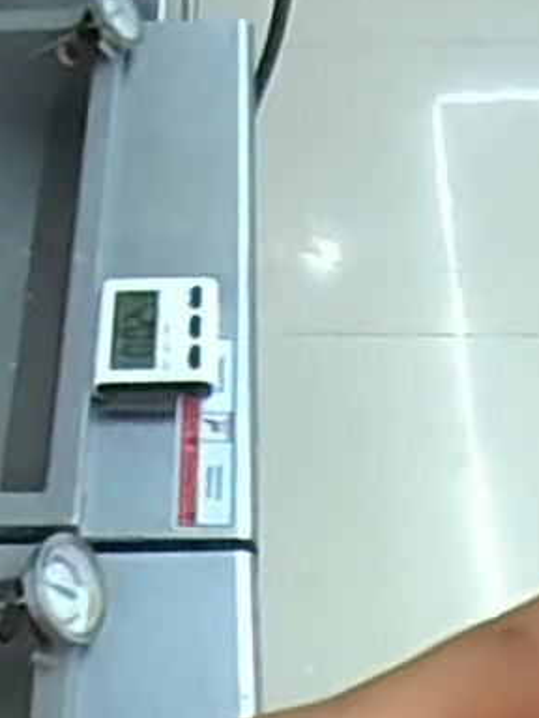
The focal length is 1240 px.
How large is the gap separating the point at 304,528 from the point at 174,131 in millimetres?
1089

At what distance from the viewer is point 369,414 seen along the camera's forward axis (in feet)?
5.923

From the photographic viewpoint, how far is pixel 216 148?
35.39 inches

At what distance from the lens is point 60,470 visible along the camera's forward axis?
63.0 centimetres

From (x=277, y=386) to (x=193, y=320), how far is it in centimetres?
108.8

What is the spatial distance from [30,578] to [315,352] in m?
1.182

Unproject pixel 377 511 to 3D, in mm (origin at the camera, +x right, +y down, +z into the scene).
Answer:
(159, 228, 1879)

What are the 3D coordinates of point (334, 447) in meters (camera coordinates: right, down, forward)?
(0.092, 0.129, 1.823)

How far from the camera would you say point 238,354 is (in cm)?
68.5

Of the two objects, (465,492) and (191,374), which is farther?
(465,492)

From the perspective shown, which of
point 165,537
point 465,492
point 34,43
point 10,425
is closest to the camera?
point 165,537

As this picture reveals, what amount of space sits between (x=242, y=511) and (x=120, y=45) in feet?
1.094

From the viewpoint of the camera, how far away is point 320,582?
6.276ft

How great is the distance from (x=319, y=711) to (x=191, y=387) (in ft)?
0.810

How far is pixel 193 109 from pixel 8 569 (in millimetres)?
411

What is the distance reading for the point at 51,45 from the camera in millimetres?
819

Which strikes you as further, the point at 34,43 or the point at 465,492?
the point at 465,492

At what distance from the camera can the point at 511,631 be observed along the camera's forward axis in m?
0.435

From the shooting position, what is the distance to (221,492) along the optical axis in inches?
24.90

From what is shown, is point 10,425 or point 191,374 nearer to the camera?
point 191,374

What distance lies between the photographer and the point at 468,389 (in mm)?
1804

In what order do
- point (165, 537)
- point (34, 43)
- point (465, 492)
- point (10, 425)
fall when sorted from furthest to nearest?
point (465, 492) > point (34, 43) > point (10, 425) > point (165, 537)

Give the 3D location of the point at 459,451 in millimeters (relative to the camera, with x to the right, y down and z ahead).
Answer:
(277, 136, 1857)
